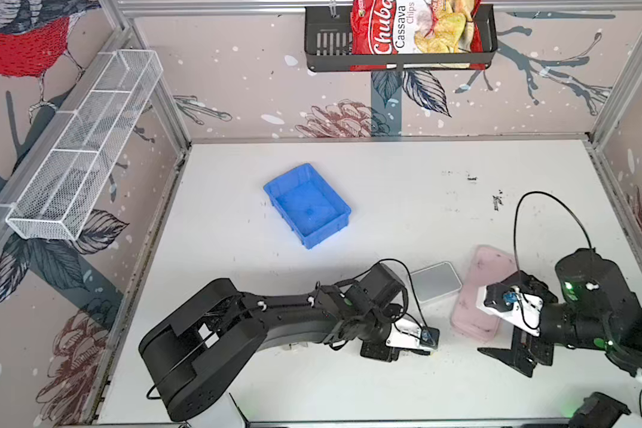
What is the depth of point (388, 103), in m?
1.201
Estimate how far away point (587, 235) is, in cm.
49.1
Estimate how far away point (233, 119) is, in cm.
122.5
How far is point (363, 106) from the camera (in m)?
1.208
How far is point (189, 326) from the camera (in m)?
0.475
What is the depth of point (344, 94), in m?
1.172
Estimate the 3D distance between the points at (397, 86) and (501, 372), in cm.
71.8
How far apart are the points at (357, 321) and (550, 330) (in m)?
0.274
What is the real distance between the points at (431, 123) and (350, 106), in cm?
23.8
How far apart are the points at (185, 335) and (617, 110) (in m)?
1.185
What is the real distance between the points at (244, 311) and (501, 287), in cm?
40.0
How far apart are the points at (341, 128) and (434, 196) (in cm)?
34.6
